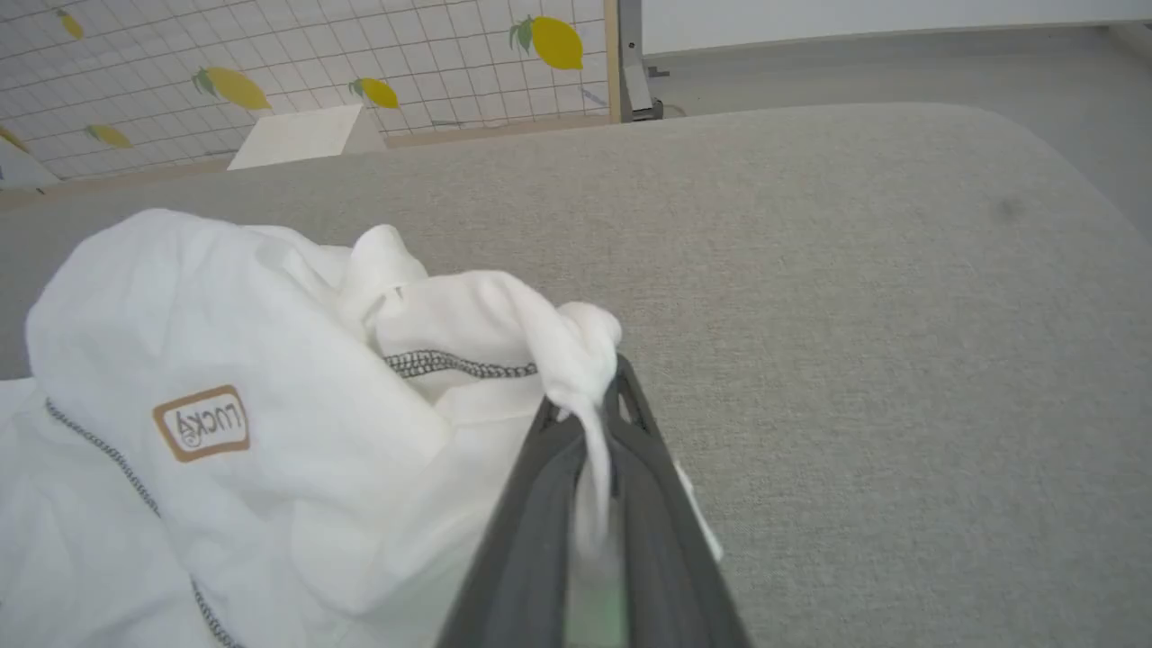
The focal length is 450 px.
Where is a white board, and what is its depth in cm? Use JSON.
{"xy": [689, 25], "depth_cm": 88.4}
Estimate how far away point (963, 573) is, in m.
0.172
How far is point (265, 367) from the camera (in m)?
0.139
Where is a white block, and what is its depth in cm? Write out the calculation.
Location: (329, 131)
Edge pixels: (243, 143), (377, 126)
Span in the image = sqrt((377 - 243)**2 + (143 - 126)**2) = 135 px
Physical span ~ 24.2 cm
Distance from the camera = focal length * physical span / span in the image = 450 * 24.2 / 135 = 80.7 cm
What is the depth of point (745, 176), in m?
0.301
